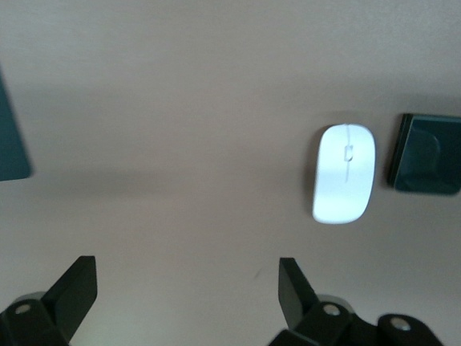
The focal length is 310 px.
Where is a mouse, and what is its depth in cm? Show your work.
Position in the image: (343, 172)
Opposite edges: (338, 223), (351, 124)
Size in the image = √((351 − 338)² + (223 − 124)²) = 100 px
Real size ≈ 11.1 cm
Distance = focal length × real size ÷ size in the image = 310 × 11.1 ÷ 100 = 34.4 cm
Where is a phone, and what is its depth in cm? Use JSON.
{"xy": [426, 154], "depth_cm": 32.0}
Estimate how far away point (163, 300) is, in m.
0.404
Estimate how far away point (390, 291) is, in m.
0.385
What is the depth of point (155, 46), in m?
0.310
